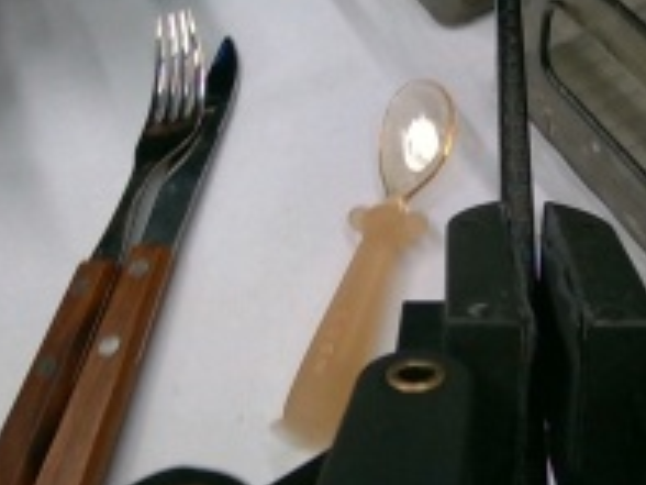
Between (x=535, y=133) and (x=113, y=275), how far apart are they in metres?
0.150

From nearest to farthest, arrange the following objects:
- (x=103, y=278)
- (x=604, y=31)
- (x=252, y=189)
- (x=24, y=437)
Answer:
(x=604, y=31) → (x=24, y=437) → (x=103, y=278) → (x=252, y=189)

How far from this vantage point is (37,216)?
27.3 centimetres

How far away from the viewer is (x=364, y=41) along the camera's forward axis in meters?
0.294

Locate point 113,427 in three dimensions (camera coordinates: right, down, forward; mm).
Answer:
(-56, 51, 214)

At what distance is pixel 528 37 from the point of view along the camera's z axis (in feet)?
0.736

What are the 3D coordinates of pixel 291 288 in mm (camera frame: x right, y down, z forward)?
(-9, 15, 235)

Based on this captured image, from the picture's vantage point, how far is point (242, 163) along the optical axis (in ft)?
0.881

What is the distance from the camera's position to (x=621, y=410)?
0.071 m

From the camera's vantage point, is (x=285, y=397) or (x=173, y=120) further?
(x=173, y=120)

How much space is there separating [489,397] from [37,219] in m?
0.231

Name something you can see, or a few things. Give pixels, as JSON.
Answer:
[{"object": "thin black chopstick", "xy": [509, 61]}, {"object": "clear plastic spoon", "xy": [390, 222]}]

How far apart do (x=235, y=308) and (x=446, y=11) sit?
0.144 metres

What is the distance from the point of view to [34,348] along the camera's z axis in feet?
0.795

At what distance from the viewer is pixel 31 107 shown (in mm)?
306

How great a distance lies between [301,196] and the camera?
255 millimetres

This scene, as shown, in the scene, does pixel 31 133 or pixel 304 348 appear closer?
pixel 304 348
